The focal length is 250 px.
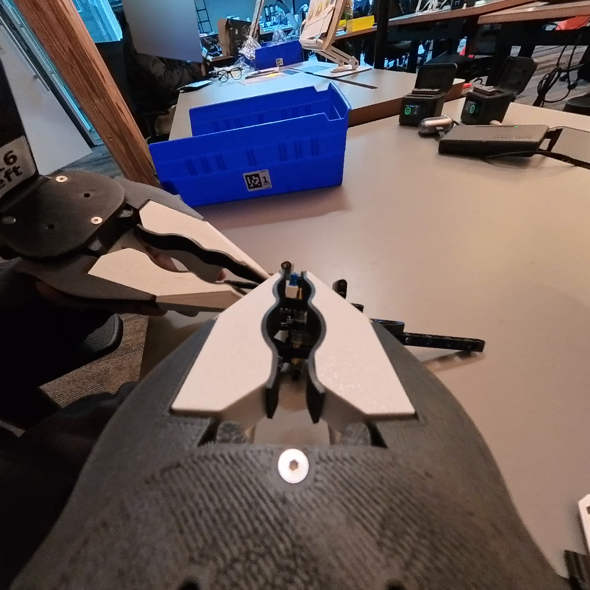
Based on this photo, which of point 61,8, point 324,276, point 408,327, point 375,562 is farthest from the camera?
point 61,8

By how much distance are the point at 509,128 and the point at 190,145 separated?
47.9cm

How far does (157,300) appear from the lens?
0.15 m

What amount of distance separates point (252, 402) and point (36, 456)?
0.987 feet

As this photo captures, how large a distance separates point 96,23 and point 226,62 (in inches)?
168.93

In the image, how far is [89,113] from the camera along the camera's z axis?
1296 mm

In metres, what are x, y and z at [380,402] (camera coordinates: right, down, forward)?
(0.023, 0.029, 0.066)

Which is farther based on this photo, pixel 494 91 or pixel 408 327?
pixel 494 91

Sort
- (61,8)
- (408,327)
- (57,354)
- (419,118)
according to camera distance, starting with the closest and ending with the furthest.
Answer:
(408,327), (57,354), (419,118), (61,8)

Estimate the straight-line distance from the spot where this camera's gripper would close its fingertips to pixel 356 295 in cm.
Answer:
11.0

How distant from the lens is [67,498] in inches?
7.54

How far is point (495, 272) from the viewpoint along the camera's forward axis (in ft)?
0.78

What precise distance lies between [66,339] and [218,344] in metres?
0.32

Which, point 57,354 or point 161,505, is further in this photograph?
point 57,354

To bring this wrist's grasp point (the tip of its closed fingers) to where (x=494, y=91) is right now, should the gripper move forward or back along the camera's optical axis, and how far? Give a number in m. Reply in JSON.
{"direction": "forward", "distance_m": 0.282}

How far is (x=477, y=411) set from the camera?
0.531ft

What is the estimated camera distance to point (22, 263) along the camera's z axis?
0.452ft

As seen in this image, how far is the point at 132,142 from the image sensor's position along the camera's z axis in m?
1.43

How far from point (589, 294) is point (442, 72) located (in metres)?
0.52

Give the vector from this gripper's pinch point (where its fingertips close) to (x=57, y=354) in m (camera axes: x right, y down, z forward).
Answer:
(-0.285, 0.086, 0.144)

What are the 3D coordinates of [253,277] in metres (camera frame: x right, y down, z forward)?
(-0.029, -0.013, 0.173)

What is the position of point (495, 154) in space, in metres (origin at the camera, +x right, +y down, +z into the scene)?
(0.305, -0.213, 0.377)

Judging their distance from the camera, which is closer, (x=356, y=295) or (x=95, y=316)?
(x=356, y=295)

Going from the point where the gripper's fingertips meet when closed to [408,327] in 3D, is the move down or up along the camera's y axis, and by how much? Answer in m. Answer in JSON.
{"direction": "down", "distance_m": 0.042}

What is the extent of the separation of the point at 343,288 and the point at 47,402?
46.3 cm

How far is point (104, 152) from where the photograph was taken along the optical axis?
12.071ft

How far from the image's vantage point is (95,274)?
14.3cm
